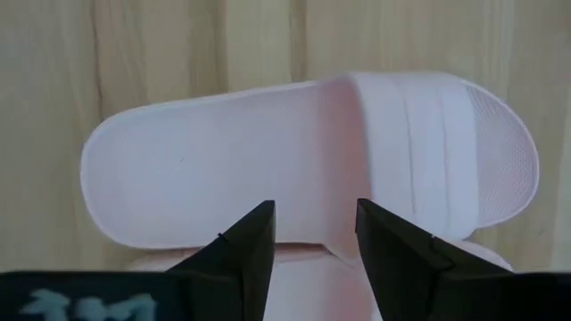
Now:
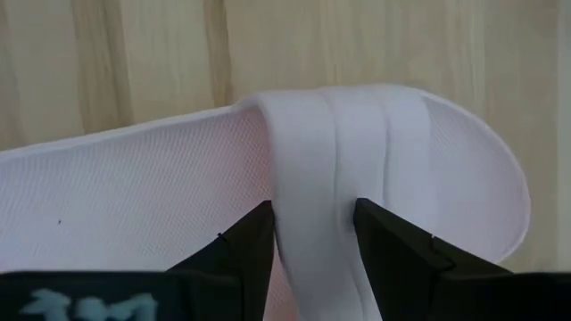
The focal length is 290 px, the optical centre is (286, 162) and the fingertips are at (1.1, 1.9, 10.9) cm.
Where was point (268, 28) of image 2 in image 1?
[338, 19]
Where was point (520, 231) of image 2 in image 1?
[528, 196]
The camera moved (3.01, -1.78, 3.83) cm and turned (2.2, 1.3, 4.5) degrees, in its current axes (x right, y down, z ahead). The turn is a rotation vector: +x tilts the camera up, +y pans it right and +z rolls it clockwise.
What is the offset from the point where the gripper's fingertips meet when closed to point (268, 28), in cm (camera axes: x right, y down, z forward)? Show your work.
Same point in image 1: (338, 19)
Lens distortion: small
Without the rotation = (338, 19) rotated by (-2.2, -1.3, -4.5) degrees = (320, 30)
Parallax in x = 320 - 268 = 52 px
Pixels from centre = 320 - 286 = 34 px
Depth = (focal length · move right - pixels from centre · move ahead) / parallax = (290 · 3.01 - 34 · 3.83) / 52 = (872.9 - 130.22) / 52 = 742.68 / 52 = 14.3 cm
Right of the camera = (x - centre x) · depth / focal length = (268 - 286) · 14.3 / 290 = -0.9 cm
Down from the camera = (y - centre y) · depth / focal length = (28 - 162) · 14.3 / 290 = -6.6 cm
Offset = (right, down, depth) - fingertips = (-0.9, -6.6, 14.3) - (1.1, 1.9, 10.9) = (-2.0, -8.5, 3.4) cm
Between the fingers? no
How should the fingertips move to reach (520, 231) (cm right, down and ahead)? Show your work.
Same point in image 1: (528, 196)
Lens distortion: small
Without the rotation = (528, 196) rotated by (-2.2, -1.3, -4.5) degrees = (520, 188)
Parallax in y = 188 - 231 = -43 px
Pixels from centre = 188 - 162 = 26 px
Depth = (focal length · move down - pixels from centre · move ahead) / parallax = (290 · (-1.78) - 26 · 3.83) / (-43) = (-516.2 - 99.58) / (-43) = -615.78 / (-43) = 14.3 cm
Right of the camera ≈ 11.7 cm
Down from the camera ≈ 3.5 cm
Offset = (right, down, depth) - fingertips = (11.7, 3.5, 14.3) - (1.1, 1.9, 10.9) = (10.6, 1.6, 3.4) cm
Between the fingers? no
